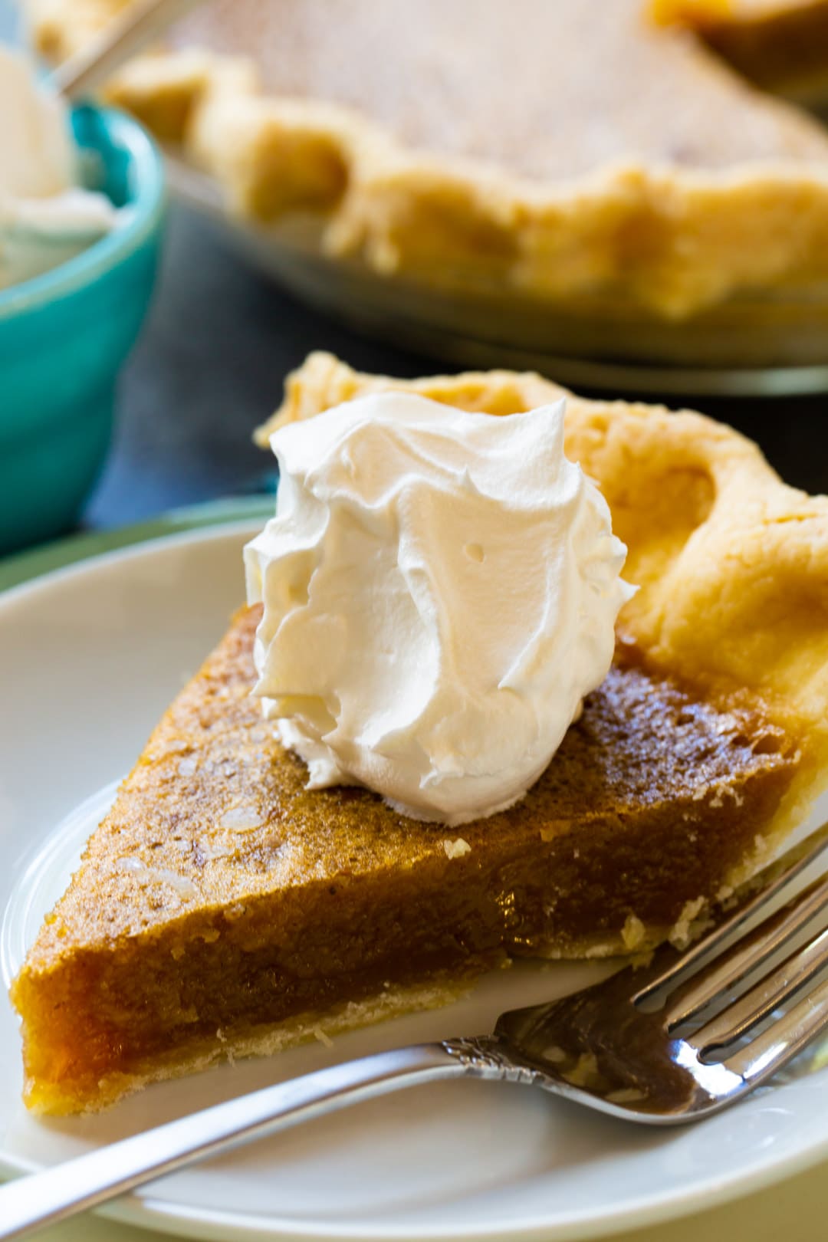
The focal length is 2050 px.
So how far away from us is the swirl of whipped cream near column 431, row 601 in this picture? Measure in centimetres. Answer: 25.1 cm
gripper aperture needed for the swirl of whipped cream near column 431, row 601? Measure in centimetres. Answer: 5.2 cm
